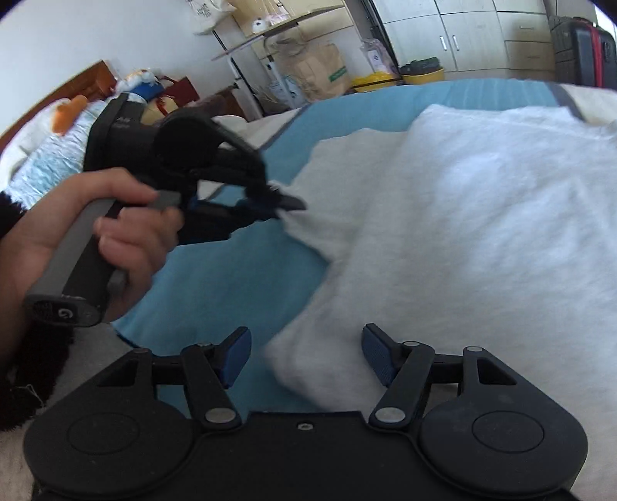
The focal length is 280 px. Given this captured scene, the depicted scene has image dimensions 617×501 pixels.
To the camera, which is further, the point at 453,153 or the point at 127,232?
the point at 453,153

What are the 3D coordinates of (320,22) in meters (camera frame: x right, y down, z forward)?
(0.103, -1.574, 1.324)

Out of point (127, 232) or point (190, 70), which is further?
point (190, 70)

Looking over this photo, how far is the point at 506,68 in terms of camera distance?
1036 millimetres

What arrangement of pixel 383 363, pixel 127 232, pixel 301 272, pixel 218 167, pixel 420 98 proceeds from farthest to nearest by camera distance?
pixel 420 98
pixel 301 272
pixel 218 167
pixel 127 232
pixel 383 363

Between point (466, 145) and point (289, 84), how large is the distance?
1572 millimetres

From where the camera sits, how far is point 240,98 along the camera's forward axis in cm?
124.3

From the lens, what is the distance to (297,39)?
56.98 inches

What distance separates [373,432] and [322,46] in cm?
173.1

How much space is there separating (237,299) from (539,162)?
0.274 metres

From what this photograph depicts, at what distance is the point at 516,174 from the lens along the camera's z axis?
0.537 feet

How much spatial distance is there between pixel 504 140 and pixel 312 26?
1.872 meters

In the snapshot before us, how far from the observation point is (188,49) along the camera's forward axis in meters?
1.290

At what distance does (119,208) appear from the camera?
145 mm

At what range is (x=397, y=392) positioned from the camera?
0.214 ft

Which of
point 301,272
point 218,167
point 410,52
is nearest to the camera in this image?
point 218,167

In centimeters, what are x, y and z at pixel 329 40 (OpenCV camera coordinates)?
(16.3, -147.0, 140.9)

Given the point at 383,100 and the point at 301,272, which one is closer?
the point at 301,272

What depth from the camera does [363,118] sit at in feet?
1.172

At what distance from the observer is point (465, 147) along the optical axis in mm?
198

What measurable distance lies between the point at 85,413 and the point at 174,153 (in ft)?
0.523

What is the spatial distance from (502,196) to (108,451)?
0.227 m

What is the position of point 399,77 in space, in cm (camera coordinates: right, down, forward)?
(57.0, -114.2, 136.7)
